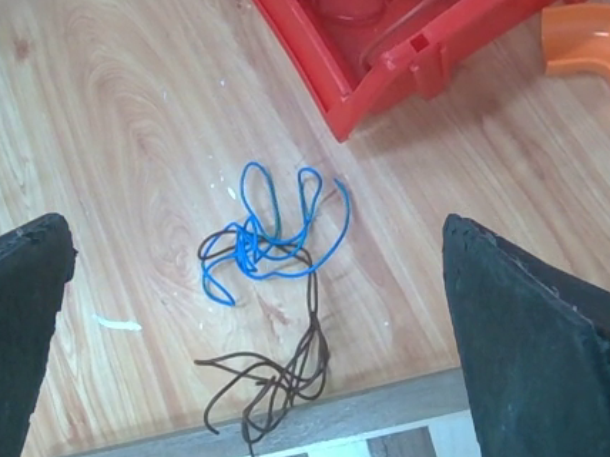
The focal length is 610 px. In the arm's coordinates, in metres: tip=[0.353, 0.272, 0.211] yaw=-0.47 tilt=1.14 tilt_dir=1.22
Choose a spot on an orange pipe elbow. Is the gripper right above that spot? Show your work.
Orange pipe elbow: pixel (606, 40)
Spot straight below the gripper: (363, 277)
Error right in the picture ≈ 0.130 m
Error up in the picture ≈ 0.112 m
Picture right, in the arm's axes = (cos(yaw), sin(yaw)) = (cos(-0.47), sin(-0.47)) = (0.892, -0.453)
Picture up, in the arm's axes = (-sin(yaw), cos(yaw)) = (0.453, 0.892)
Move = error right * picture right + error up * picture up = 0.130 * (0.892, -0.453) + 0.112 * (0.453, 0.892) = (0.167, 0.041) m
New position = tip + move = (0.353, 0.272) + (0.167, 0.041) = (0.520, 0.313) m
Length of the move = sqrt(0.167^2 + 0.041^2) = 0.172 m
Lined up (within 0.02 m)? 0.172 >= 0.02, so no
